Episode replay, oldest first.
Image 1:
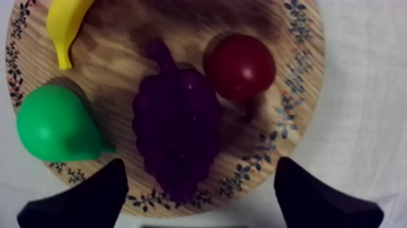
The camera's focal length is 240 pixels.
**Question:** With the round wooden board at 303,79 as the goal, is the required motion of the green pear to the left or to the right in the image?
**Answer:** Right.

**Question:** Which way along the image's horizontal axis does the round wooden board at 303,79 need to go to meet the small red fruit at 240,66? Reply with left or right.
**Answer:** Left.

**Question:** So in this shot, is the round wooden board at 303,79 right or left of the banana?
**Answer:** Right.

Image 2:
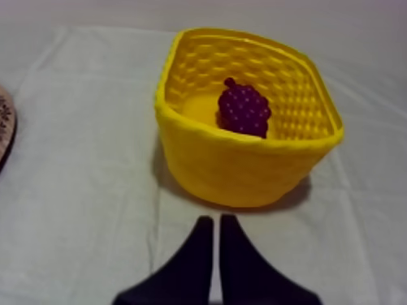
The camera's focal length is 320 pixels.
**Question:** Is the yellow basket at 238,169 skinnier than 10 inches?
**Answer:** Yes.

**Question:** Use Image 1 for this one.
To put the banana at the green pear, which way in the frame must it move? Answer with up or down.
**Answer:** Down.

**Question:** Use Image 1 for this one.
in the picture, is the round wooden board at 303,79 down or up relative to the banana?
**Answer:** Down.

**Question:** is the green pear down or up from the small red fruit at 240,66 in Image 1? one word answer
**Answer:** Down.

